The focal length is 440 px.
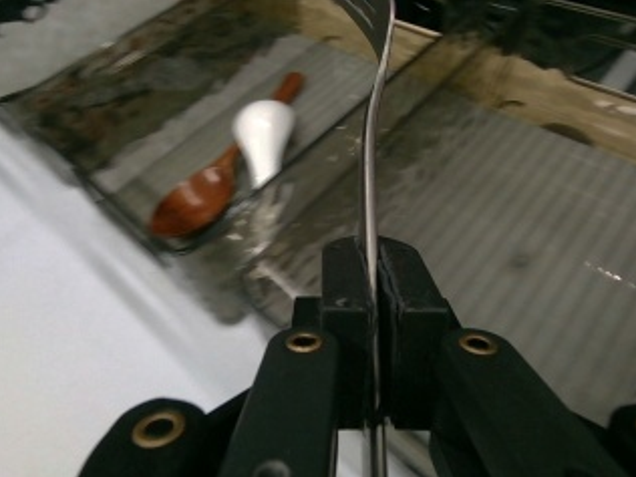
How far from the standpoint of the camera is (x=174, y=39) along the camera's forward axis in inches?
12.68

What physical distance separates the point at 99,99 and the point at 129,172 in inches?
2.11

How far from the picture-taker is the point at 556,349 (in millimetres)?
213

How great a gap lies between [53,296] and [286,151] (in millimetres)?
179

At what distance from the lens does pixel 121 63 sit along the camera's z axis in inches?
11.83

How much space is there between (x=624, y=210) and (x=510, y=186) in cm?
6.5

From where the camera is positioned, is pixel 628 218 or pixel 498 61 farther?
pixel 498 61

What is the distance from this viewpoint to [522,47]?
0.951 feet

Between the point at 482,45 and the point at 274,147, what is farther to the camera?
the point at 274,147

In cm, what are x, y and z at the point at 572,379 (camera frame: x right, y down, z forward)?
(12.1, 6.7, 20.5)

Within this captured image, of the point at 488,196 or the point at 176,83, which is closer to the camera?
the point at 488,196

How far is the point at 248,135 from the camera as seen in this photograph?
0.999ft

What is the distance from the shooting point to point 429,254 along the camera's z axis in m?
0.25

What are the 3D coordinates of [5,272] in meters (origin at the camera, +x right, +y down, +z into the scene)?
(-0.206, 0.023, 0.288)

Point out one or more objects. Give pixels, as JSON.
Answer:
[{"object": "steel utensil", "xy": [371, 139]}]

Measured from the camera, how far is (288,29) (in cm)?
40.7

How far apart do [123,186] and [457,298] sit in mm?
242

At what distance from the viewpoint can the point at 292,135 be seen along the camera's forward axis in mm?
327
